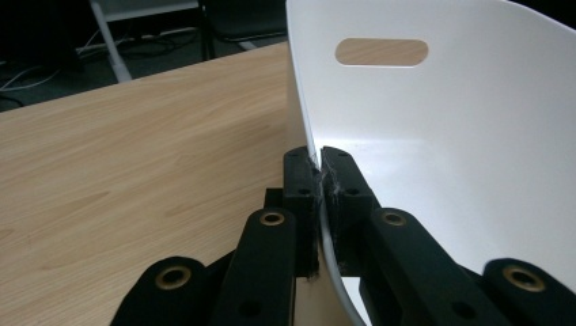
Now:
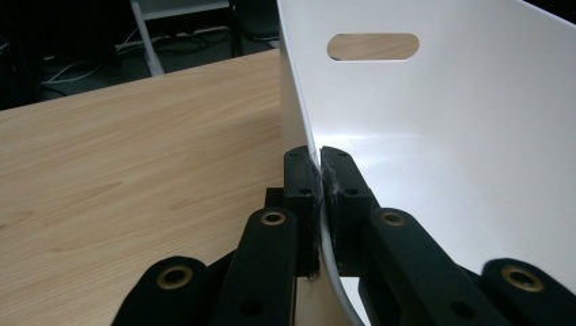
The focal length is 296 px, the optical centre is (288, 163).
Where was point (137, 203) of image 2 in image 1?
[129, 212]
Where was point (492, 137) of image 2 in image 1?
[474, 128]
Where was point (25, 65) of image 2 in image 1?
out of view
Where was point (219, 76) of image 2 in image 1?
[200, 78]
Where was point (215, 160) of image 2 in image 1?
[206, 164]
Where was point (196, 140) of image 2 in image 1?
[184, 144]
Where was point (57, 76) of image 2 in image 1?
[10, 83]
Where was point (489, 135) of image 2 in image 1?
[471, 126]
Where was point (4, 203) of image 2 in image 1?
out of view
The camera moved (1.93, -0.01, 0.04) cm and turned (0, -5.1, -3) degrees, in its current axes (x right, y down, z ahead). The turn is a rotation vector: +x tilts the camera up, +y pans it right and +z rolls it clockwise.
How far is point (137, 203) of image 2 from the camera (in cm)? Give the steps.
In image 1: (129, 212)
Lens distortion: small
Without the rotation = (129, 212) rotated by (0, 5.1, 3) degrees = (159, 203)
Parallax in x = 159 - 137 = 22 px
Pixels from centre = 159 - 288 = -129 px
Depth = (focal length * move right - pixels from centre * move ahead) / parallax = (296 * 1.93 - (-129) * 0.04) / 22 = (571.28 - (-5.16)) / 22 = 576.44 / 22 = 26.2 cm
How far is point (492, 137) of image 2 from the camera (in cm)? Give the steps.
In image 1: (474, 128)
Lens distortion: small
Without the rotation = (474, 128) rotated by (0, 5.1, 3) degrees = (515, 137)
Parallax in x = 515 - 492 = 23 px
Pixels from centre = 515 - 288 = 227 px
Depth = (focal length * move right - pixels from centre * move ahead) / parallax = (296 * 1.93 - 227 * 0.04) / 23 = (571.28 - 9.08) / 23 = 562.2 / 23 = 24.4 cm
